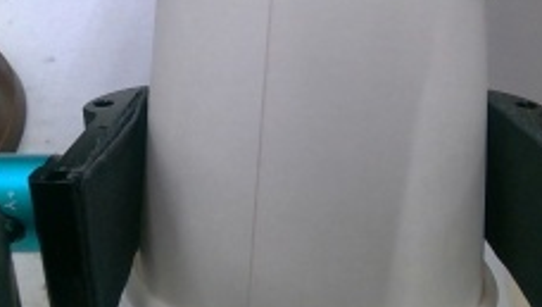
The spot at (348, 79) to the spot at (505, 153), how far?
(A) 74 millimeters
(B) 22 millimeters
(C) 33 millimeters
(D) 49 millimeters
C
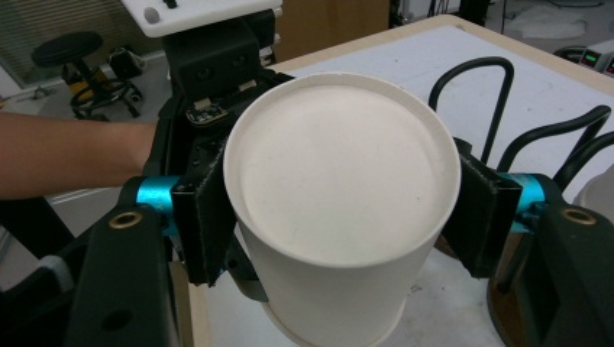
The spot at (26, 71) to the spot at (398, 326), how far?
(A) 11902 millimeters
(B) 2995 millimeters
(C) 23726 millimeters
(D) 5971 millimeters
B
